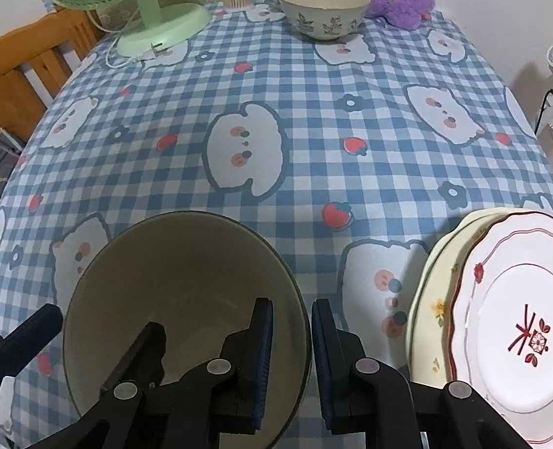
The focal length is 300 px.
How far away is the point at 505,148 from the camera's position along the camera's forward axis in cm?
26.1

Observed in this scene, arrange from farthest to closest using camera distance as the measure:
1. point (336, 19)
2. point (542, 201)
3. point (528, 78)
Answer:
point (528, 78), point (336, 19), point (542, 201)

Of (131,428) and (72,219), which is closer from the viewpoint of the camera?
(131,428)

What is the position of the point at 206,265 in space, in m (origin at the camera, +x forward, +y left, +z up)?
(0.153, 0.036, -0.021)

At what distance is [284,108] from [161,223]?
20.3 centimetres

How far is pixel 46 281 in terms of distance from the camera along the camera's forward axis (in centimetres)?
22.5

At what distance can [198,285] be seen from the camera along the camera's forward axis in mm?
158

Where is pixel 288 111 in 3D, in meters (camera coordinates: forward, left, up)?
(0.294, -0.011, 0.116)

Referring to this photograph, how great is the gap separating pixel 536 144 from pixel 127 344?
0.454 meters

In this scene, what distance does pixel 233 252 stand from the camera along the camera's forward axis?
14.3cm

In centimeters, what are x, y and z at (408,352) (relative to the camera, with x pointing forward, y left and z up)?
(15.1, -7.5, -7.4)

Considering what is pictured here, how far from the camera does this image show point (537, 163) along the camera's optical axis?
248 mm

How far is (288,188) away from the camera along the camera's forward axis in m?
0.250

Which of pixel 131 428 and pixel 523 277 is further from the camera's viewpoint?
pixel 523 277

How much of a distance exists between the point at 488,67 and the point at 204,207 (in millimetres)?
438

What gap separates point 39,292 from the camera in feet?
0.722

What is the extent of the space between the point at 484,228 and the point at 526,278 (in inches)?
2.23

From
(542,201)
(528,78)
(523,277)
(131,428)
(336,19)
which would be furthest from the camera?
(528,78)

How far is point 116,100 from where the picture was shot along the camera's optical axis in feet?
1.097

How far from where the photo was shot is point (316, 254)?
8.71 inches

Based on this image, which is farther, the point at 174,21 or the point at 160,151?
the point at 174,21

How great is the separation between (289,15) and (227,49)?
100mm

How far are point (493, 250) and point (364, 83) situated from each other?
0.234 m
